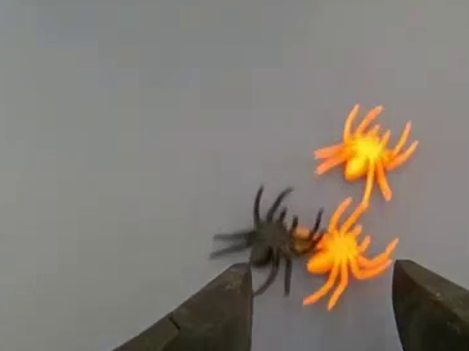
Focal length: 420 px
Robot, how far forward along the approach axis is the black spider seen at (266, 238) from your fingertips?
Answer:
The black spider seen at (266, 238): 2.4 cm.
To aim at the black spider seen at (266, 238), where should the TCP go, across and up or down?
Answer:
Move 1.5 cm to the left and 0.3 cm up to align with the black spider seen at (266, 238).
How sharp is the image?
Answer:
Somewhat soft and blurry
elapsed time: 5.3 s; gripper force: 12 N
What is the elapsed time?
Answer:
The elapsed time is 5.3 s.
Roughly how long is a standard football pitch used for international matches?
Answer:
About 100 to 110 metres
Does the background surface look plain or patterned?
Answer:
Plain
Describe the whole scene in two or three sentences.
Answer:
Three toy spiders, two orange and one black, lie on a plain grey surface. The black one and one of the orange ones are touching or overlapping, while the other orange one is just above them. Two dark gripper fingers reach in from the bottom edge of the photo.
